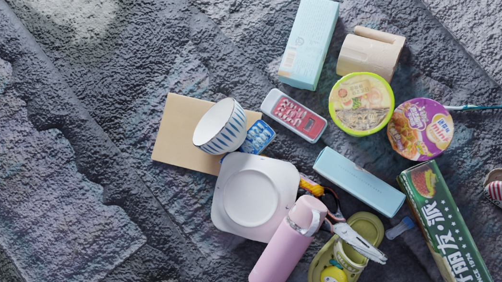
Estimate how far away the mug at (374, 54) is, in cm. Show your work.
Endpoints: (340, 48), (397, 62)
Actual size: about 11.1 cm
Size in the image = sqrt((397 - 340)^2 + (62 - 48)^2) = 59 px
Focal length: about 440 px
Distance = focal length * actual size / size in the image = 440 * 11.1 / 59 = 82.8 cm
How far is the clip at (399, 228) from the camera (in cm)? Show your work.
Endpoints: (387, 238), (411, 220)
Actual size: about 5.9 cm
Size in the image = sqrt((411 - 387)^2 + (238 - 220)^2) = 30 px
Distance = focal length * actual size / size in the image = 440 * 5.9 / 30 = 86.5 cm
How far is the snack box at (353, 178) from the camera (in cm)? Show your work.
Endpoints: (317, 157), (399, 208)
Actual size: about 18.1 cm
Size in the image = sqrt((399 - 317)^2 + (208 - 157)^2) = 97 px
Distance = focal length * actual size / size in the image = 440 * 18.1 / 97 = 82.1 cm
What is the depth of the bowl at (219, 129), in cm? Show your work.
Endpoints: (221, 99), (221, 154)
Actual size: about 10.7 cm
Size in the image = 154 - 99 = 55 px
Distance = focal length * actual size / size in the image = 440 * 10.7 / 55 = 85.6 cm
